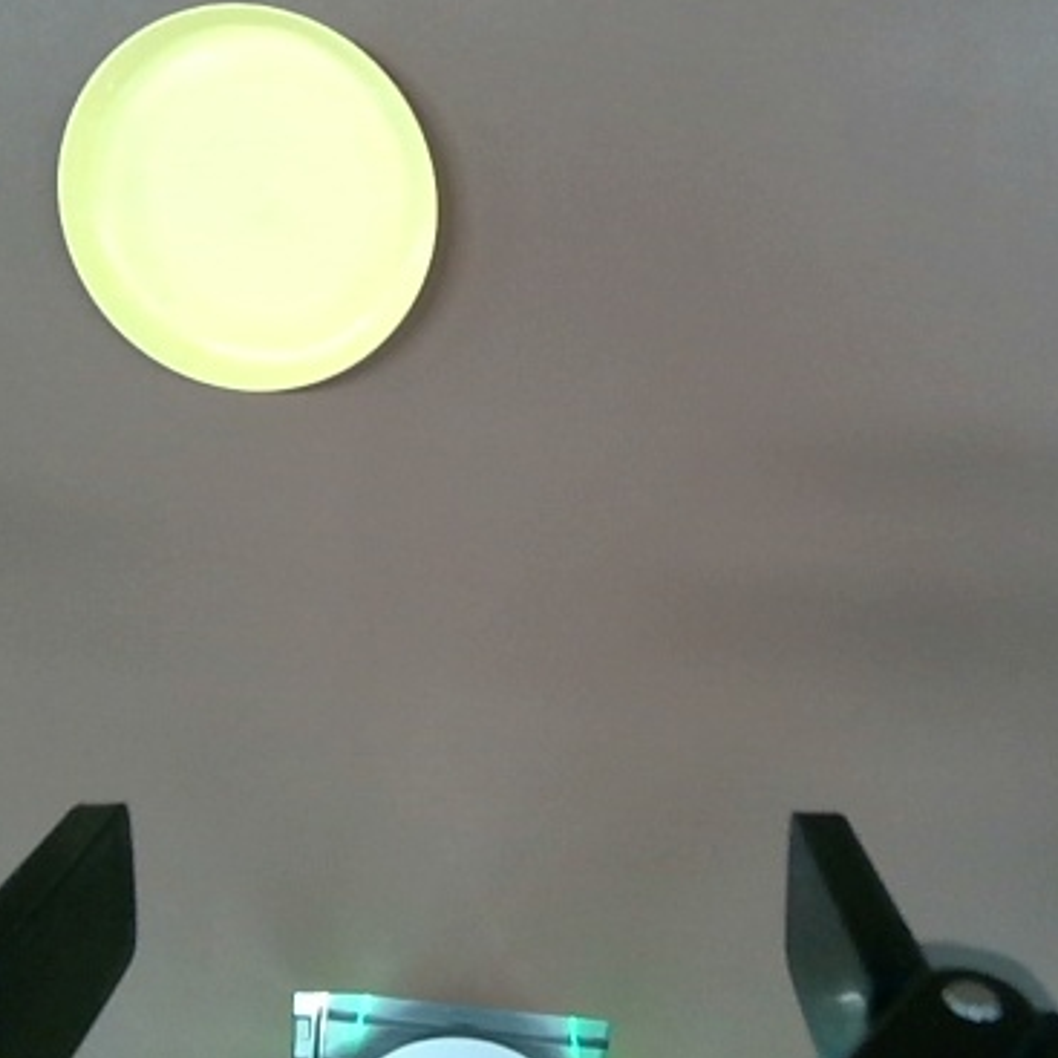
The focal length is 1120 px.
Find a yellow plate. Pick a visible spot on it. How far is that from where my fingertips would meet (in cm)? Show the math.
Where the fingertips would meet: pixel (472, 840), depth ≈ 16.4 cm
Yellow plate: pixel (246, 183), depth ≈ 55.3 cm
Ahead = object depth − fingertip depth = 55.3 − 16.4 = 38.9 cm
Right of the fingertips ≈ -13.8 cm
Down from the fingertips ≈ -18.4 cm
Straight-line distance = √(ahead² + right² + down²) = √(38.9² + (-13.8)² + (-18.4)²) = 45.2 cm
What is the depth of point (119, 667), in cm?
62.6
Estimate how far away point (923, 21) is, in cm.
52.8
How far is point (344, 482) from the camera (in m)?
0.595
